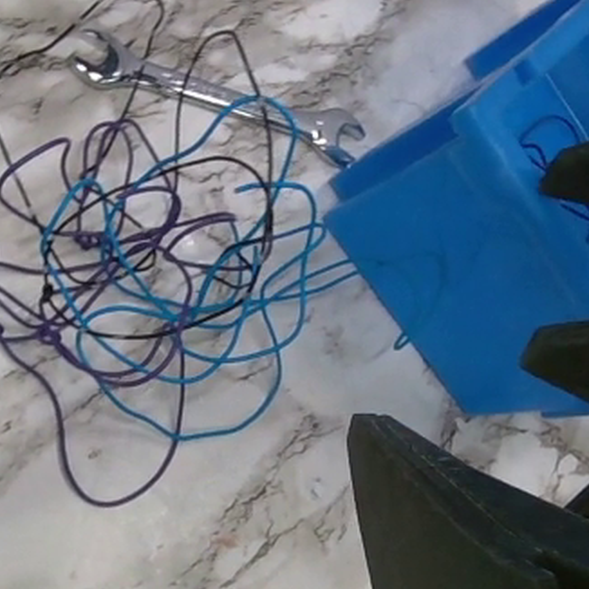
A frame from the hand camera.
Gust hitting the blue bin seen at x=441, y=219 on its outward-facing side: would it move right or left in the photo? left
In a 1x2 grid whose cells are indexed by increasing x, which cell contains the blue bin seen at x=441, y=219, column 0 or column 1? column 1
